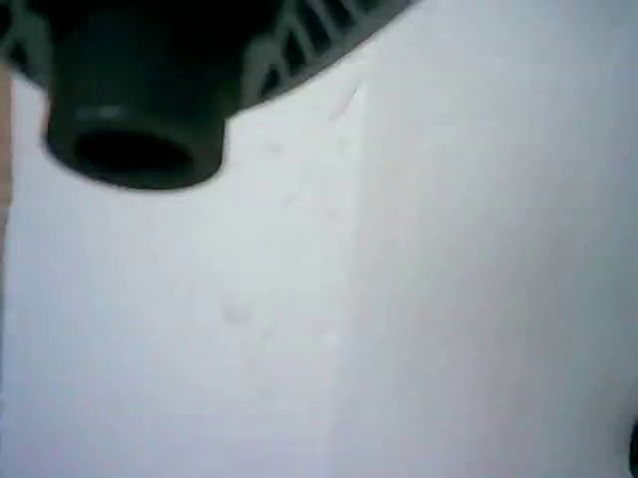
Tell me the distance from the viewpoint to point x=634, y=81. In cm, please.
14.5cm, roughly.
